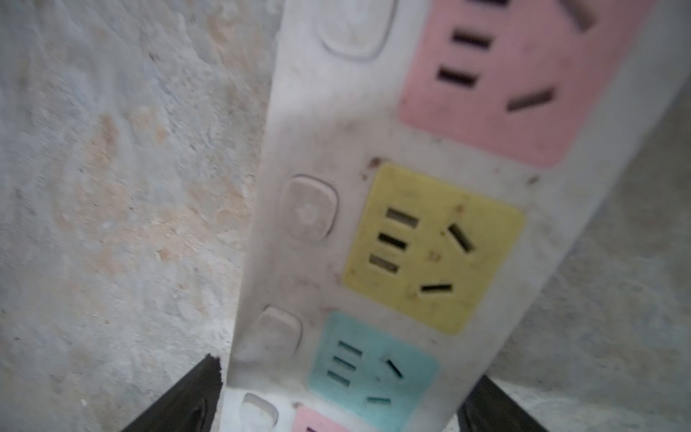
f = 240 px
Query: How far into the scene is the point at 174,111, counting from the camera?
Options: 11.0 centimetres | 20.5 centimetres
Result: 11.0 centimetres
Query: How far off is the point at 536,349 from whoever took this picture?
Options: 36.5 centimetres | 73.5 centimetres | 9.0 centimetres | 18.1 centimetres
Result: 9.0 centimetres
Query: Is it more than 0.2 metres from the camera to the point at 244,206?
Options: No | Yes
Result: No
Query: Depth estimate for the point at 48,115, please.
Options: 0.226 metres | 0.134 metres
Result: 0.134 metres
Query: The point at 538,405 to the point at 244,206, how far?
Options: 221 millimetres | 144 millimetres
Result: 144 millimetres
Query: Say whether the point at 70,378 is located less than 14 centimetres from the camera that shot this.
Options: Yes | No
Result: No
